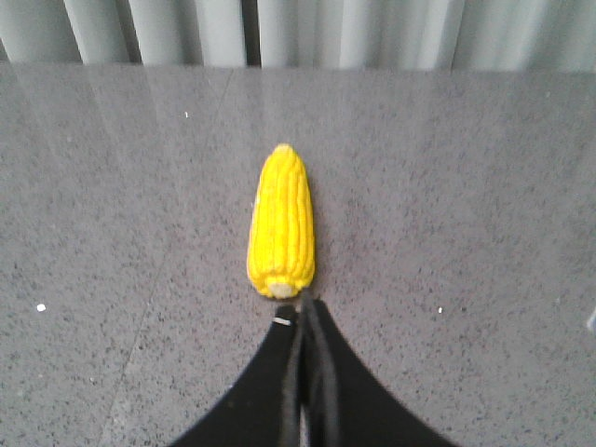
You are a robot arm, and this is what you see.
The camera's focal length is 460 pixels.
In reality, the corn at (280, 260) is 4.7 centimeters wide.
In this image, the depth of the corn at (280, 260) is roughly 32.4 centimeters.
